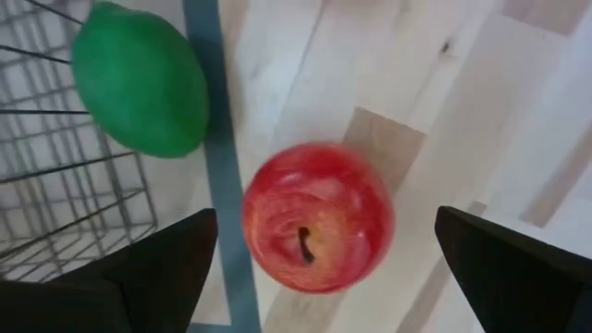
Suppose wrapping paper unrolled sideways across the frame reached the red apple at <317, 217> first and the green lime at <140, 79> second. Which edge, left or right, did it start at?
A. left B. right
Answer: B. right
In the camera image, which way should you move to go from the red apple at <317, 217> toward the green lime at <140, 79>, right or left?
A. left B. right
Answer: A. left
